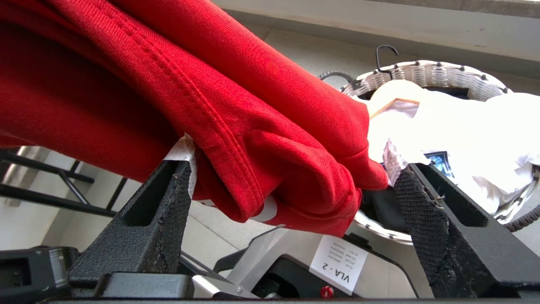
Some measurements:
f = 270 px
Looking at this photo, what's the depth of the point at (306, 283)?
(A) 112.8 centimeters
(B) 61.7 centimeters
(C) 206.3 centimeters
(B) 61.7 centimeters
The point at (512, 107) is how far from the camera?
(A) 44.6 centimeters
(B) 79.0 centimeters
(A) 44.6 centimeters
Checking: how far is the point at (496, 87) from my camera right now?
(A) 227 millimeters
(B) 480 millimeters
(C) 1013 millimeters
(B) 480 millimeters
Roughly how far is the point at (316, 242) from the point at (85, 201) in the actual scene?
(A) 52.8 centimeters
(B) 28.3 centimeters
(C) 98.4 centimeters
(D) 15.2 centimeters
(C) 98.4 centimeters
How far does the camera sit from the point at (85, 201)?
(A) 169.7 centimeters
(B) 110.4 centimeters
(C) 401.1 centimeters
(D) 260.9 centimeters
(B) 110.4 centimeters
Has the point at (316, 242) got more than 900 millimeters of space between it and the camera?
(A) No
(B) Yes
(A) No
